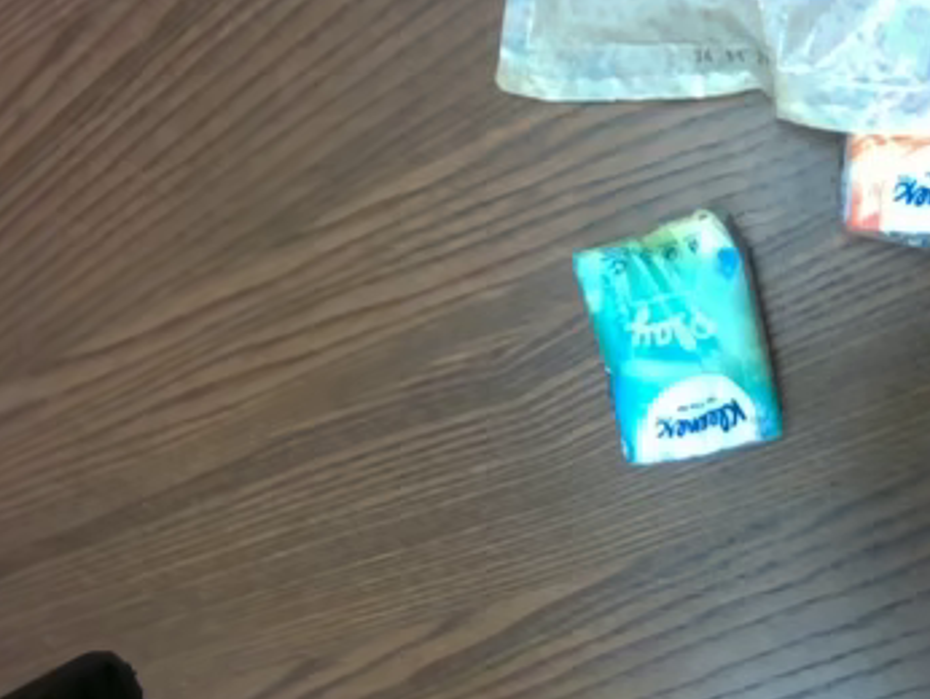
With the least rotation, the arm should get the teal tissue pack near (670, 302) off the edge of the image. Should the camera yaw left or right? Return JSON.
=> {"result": "left"}
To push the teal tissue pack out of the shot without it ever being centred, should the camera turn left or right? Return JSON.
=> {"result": "left"}
